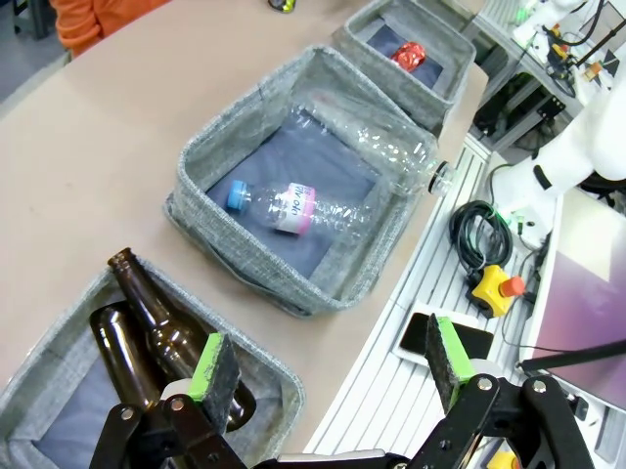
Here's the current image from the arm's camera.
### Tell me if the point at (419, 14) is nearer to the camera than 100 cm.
yes

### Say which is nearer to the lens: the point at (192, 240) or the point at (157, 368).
the point at (157, 368)

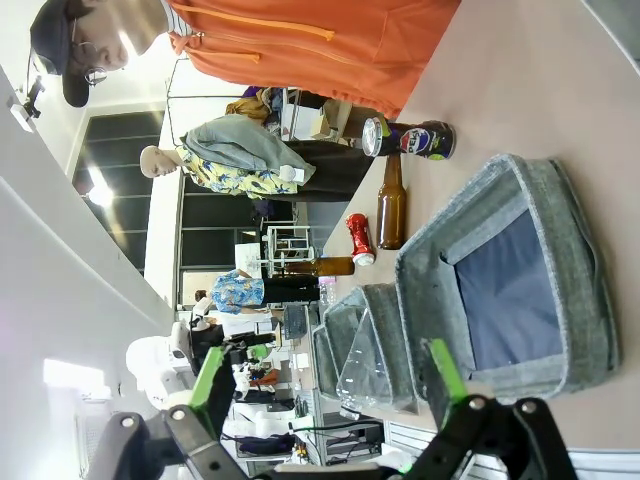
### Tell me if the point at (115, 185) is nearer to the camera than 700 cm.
yes

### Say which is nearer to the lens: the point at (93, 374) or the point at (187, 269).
the point at (93, 374)

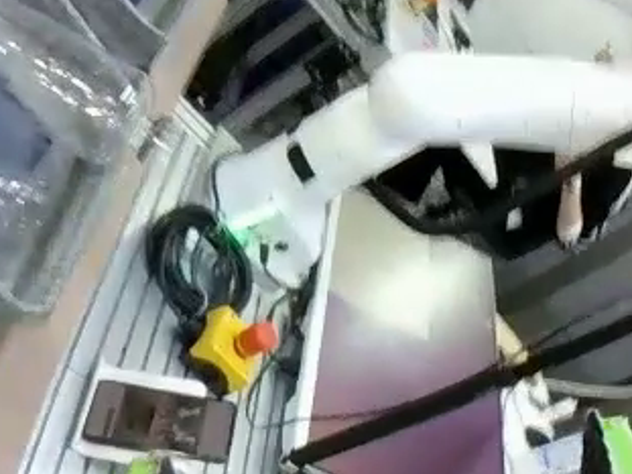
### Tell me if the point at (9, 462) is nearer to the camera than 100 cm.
yes

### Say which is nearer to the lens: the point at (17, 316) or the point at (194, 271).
the point at (17, 316)

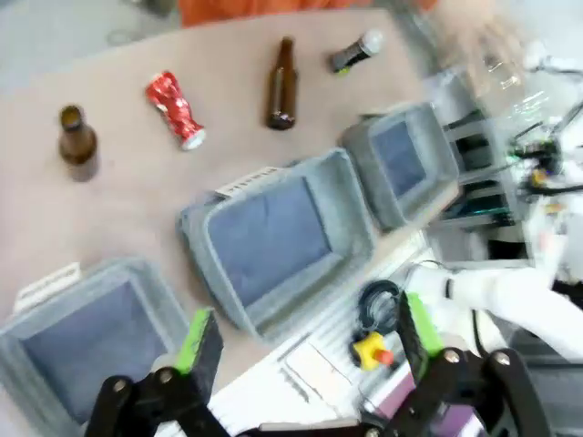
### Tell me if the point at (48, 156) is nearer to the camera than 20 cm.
no

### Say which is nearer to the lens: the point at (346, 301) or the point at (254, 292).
the point at (254, 292)

